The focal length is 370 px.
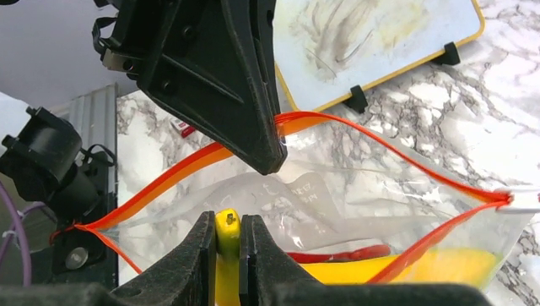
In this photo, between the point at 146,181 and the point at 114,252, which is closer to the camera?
the point at 114,252

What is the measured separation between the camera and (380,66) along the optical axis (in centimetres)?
51.0

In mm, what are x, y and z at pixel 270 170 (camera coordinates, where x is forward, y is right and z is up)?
(177, 0, -9)

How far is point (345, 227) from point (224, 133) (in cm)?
23.1

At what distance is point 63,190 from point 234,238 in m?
0.390

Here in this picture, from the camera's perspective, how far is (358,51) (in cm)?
50.7

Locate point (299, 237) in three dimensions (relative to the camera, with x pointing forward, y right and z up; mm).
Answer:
(376, 31, -87)

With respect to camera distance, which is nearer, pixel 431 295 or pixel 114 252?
pixel 431 295

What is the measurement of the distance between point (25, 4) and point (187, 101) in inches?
21.47

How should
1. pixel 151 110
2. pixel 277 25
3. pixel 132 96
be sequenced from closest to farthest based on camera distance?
pixel 277 25 < pixel 151 110 < pixel 132 96

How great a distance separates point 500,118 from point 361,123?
162 millimetres

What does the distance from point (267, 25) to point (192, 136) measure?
37.7 cm

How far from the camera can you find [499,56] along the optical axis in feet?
1.753

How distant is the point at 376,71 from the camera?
50.9 cm

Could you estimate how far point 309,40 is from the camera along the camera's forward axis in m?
0.498

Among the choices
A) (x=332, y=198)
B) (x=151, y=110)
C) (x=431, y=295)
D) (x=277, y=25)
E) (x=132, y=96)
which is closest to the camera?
(x=431, y=295)

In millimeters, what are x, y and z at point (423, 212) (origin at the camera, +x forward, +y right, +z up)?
(391, 162, -63)

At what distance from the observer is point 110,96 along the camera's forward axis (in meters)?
0.675

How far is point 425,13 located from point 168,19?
450 mm

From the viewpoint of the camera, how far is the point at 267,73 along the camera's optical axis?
0.185m

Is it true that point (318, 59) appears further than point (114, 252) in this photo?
Yes

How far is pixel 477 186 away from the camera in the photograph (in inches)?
15.82

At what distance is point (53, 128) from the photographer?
406mm
